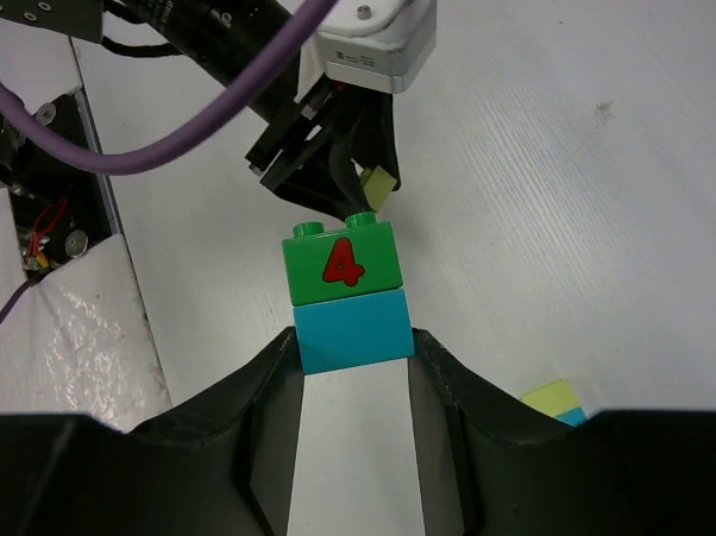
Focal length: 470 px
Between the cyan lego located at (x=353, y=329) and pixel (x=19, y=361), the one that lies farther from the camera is pixel (x=19, y=361).
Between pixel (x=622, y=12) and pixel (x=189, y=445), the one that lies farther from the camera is pixel (x=622, y=12).
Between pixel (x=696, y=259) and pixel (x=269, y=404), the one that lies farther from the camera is pixel (x=696, y=259).
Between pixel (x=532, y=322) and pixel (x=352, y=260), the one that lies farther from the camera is pixel (x=532, y=322).
